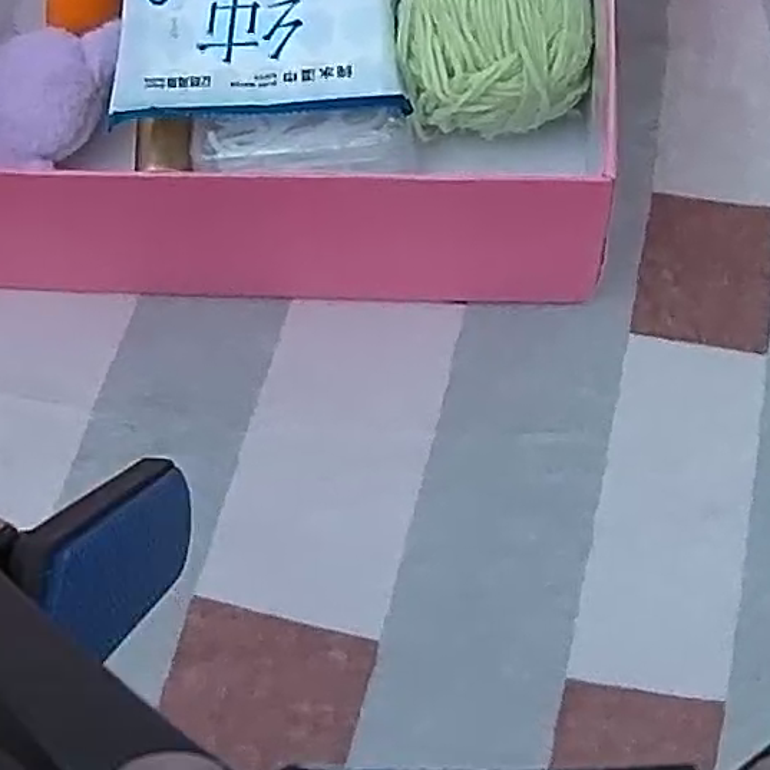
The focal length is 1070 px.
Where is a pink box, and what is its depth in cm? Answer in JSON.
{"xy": [227, 227], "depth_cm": 35.0}
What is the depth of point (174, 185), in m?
0.320
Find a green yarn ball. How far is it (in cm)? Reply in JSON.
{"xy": [495, 19], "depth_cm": 38.3}
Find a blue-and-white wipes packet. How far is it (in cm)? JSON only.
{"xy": [255, 33], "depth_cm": 40.2}
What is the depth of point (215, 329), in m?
0.402
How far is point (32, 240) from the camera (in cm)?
36.5
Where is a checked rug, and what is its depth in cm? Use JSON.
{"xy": [356, 443], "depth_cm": 37.7}
